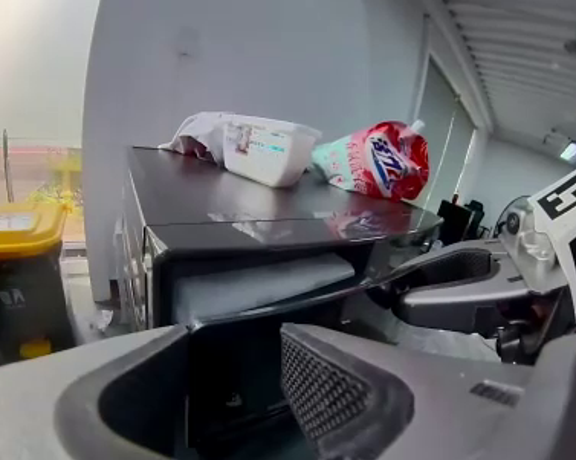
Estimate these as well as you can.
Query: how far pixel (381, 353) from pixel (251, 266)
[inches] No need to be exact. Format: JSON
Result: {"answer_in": 4}
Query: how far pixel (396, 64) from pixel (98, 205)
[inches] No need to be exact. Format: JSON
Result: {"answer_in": 86}
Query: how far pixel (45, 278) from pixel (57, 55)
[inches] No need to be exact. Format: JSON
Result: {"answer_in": 39}
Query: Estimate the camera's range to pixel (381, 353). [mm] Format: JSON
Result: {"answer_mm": 80}
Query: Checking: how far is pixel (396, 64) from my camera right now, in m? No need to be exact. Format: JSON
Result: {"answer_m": 1.54}
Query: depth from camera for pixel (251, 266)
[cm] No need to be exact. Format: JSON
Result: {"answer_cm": 16}
